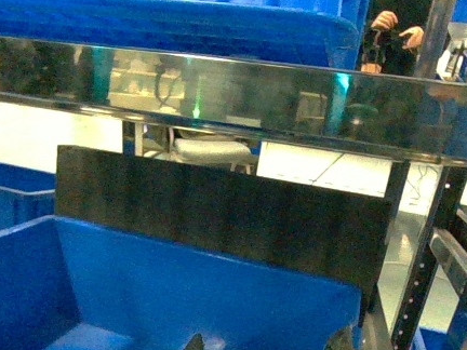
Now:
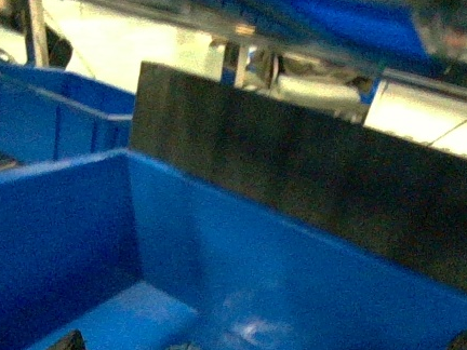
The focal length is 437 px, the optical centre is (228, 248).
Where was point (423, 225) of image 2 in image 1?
[284, 234]
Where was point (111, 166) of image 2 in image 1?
[43, 230]
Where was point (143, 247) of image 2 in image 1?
[78, 294]
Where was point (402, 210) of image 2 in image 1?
[269, 226]
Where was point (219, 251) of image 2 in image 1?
[143, 282]
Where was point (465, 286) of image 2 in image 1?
[320, 272]
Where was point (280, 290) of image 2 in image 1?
[195, 303]
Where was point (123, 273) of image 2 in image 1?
[64, 319]
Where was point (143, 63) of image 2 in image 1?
[58, 146]
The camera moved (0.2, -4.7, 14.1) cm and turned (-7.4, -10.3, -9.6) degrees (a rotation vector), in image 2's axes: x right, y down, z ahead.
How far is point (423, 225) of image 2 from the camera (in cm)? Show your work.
Match in image 1: (284, 234)
Lens distortion: small
With the camera's turn undone = (284, 234) rotated by (7.4, 10.3, 9.6) degrees = (374, 192)
Shift in x = 374 - 423 = -49 px
Pixels from centre = 374 - 228 = 146 px
Depth = (focal length × move right - pixels from centre × move ahead) / shift = (437 × 0.2 - 146 × 14.1) / (-49) = (87.4 - 2058.6) / (-49) = -1971.2 / (-49) = 40.2 cm
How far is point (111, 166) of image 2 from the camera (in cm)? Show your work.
Match in image 1: (43, 230)
Lens distortion: small
With the camera's turn undone = (43, 230) rotated by (7.4, 10.3, 9.6) degrees = (137, 152)
Shift in x = 137 - 111 = 26 px
Pixels from centre = 137 - 228 = -91 px
Depth = (focal length × move right - pixels from centre × move ahead) / shift = (437 × 0.2 - (-91) × 14.1) / 26 = (87.4 - (-1283.1)) / 26 = 1370.5 / 26 = 52.7 cm
